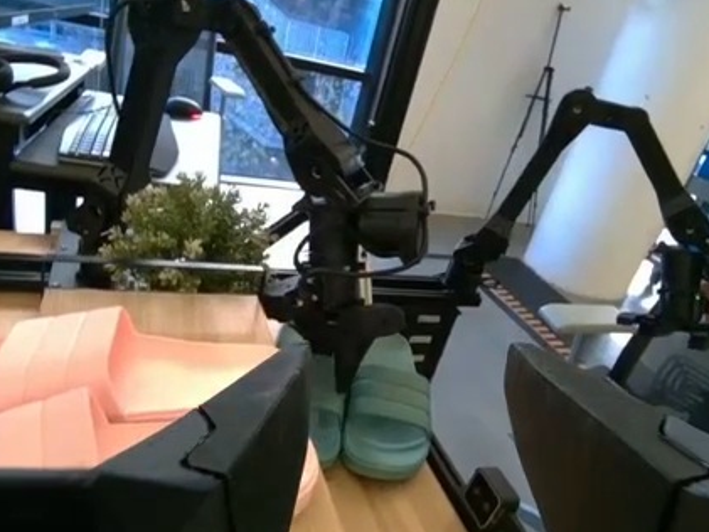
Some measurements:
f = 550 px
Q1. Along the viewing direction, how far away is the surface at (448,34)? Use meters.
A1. 3.136

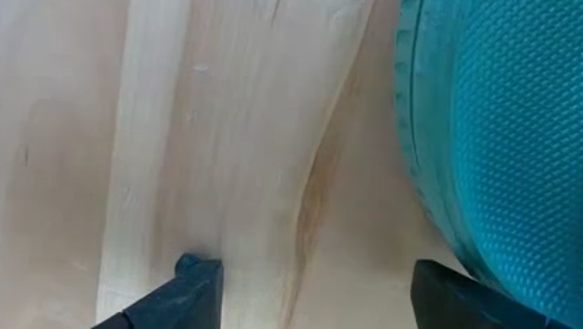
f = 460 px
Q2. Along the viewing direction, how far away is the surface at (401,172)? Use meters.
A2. 0.100

